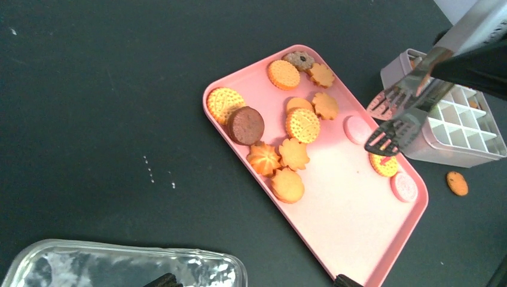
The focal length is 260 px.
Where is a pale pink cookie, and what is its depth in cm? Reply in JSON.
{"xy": [403, 185], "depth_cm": 37.2}
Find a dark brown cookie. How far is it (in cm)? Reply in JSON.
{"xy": [245, 122], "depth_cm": 29.0}
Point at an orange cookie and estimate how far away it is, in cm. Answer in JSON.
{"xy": [284, 76], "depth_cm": 36.0}
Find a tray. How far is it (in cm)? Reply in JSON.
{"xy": [351, 220], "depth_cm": 32.2}
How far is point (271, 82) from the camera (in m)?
0.360
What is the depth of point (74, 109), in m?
0.255
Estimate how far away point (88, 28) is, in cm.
29.4
